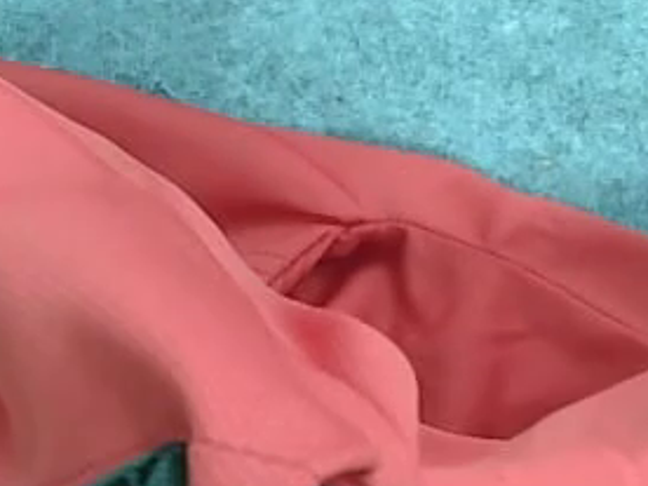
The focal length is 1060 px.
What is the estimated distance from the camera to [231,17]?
31.4cm

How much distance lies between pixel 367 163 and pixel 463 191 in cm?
2.4

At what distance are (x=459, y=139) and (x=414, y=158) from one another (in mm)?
43

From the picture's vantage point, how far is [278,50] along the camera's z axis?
308mm

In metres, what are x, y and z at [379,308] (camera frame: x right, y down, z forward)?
(0.013, 0.015, 0.246)

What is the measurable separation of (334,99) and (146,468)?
7.38 inches

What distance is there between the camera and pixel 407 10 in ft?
1.00

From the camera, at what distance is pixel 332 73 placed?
303 mm

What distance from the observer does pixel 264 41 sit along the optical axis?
0.31 meters

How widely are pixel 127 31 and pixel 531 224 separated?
5.62 inches

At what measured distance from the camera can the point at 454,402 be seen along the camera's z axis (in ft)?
0.79

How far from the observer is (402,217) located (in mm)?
248

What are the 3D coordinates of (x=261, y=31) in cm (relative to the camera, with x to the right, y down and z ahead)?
(-1.8, -6.1, 31.1)

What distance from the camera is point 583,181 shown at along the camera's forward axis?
0.28 meters

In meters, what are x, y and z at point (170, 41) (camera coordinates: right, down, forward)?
(-0.045, -0.059, 0.315)

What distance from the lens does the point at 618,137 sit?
0.926 feet
